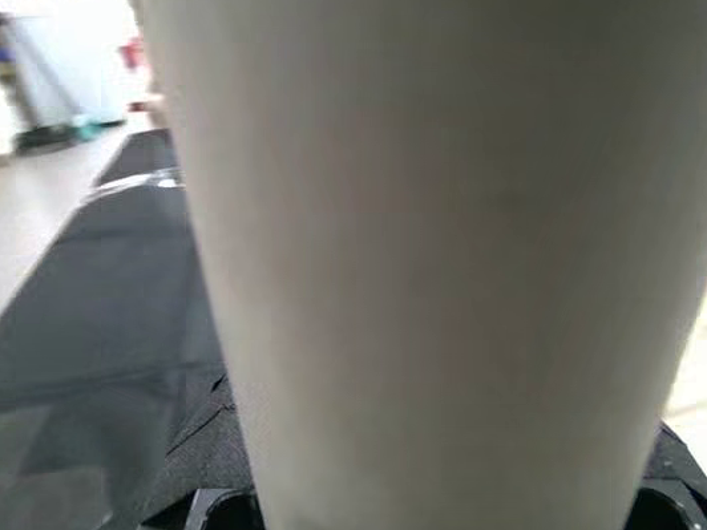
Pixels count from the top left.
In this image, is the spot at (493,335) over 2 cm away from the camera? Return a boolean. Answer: true
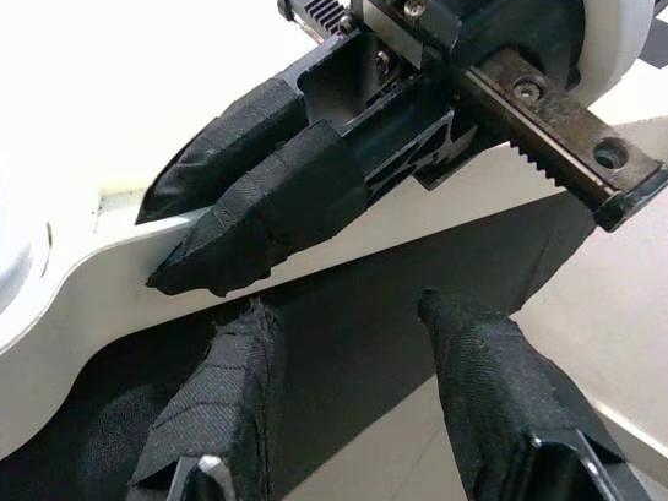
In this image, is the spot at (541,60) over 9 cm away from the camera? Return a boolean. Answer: true
